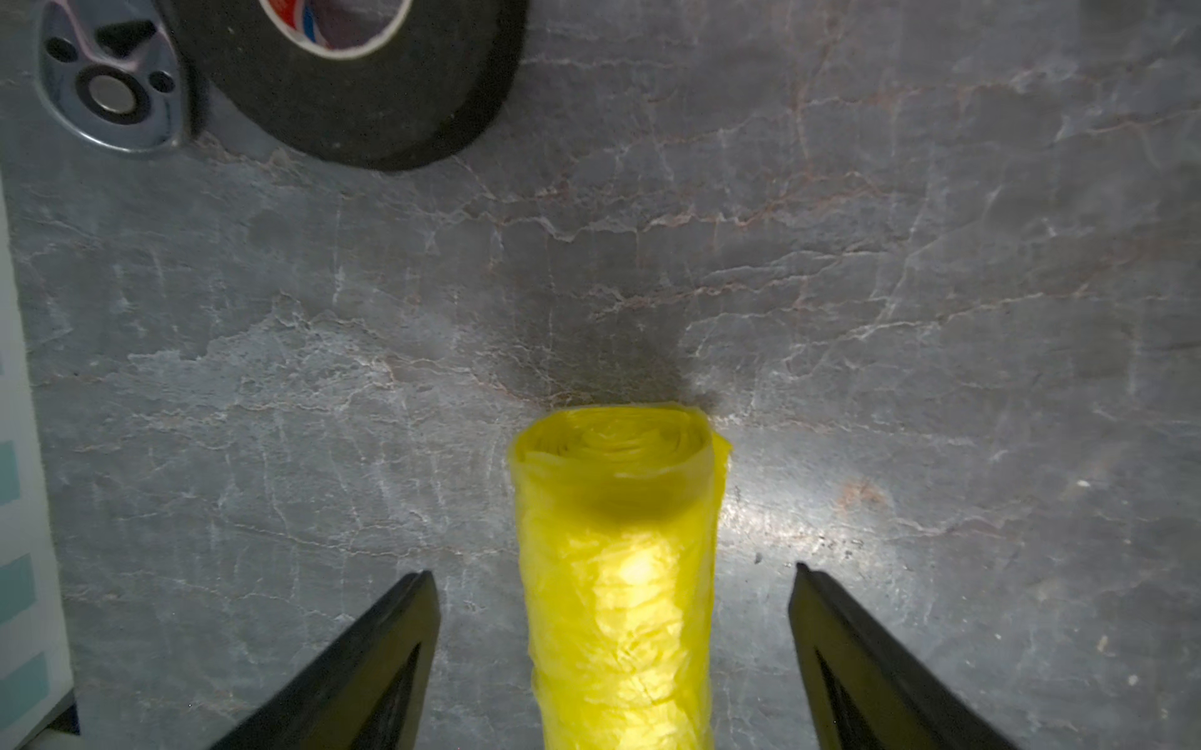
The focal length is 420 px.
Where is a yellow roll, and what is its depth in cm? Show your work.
Position in the image: (619, 472)
Endpoints: (522, 577), (712, 577)
Span in pixels = 712 - 522 = 190 px
Actual span ≈ 5.5 cm
Distance = focal length · actual span / span in pixels = 420 · 5.5 / 190 = 12.2 cm
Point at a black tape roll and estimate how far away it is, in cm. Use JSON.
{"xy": [390, 107], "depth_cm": 10.7}
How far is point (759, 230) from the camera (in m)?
0.128
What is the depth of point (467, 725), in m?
0.183
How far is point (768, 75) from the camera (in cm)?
11.8
